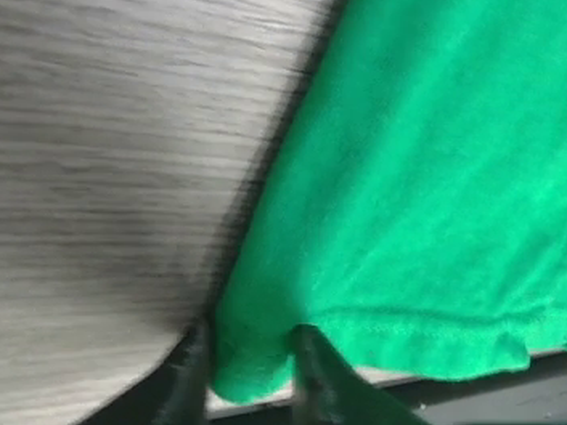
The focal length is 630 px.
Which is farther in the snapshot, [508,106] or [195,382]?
[508,106]

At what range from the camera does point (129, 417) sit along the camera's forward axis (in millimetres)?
85

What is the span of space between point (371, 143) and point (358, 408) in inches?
2.18

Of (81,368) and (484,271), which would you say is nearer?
(81,368)

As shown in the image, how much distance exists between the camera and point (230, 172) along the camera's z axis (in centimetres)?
12.2

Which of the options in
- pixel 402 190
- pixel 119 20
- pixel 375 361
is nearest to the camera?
pixel 119 20

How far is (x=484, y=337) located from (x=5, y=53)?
156mm

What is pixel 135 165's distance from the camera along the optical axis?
111 mm

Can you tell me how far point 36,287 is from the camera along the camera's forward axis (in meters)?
0.116

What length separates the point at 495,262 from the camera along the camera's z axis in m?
0.179

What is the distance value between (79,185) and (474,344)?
131 mm

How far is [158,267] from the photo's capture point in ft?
0.421

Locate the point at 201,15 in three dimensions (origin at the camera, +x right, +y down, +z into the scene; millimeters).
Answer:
(-13, -31, 100)

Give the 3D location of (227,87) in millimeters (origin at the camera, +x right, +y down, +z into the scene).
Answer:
(-10, -21, 111)

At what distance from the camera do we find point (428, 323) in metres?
0.174

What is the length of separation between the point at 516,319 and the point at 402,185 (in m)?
0.088

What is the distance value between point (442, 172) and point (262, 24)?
59 millimetres

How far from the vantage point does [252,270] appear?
13.3cm

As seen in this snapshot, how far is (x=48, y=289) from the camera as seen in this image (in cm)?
11.7

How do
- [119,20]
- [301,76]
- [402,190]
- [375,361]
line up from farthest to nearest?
[375,361], [402,190], [301,76], [119,20]

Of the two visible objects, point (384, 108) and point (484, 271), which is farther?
point (484, 271)

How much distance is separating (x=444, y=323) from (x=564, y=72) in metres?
0.073

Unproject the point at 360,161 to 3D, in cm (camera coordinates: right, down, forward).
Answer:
(1.5, -1.0, 12.7)
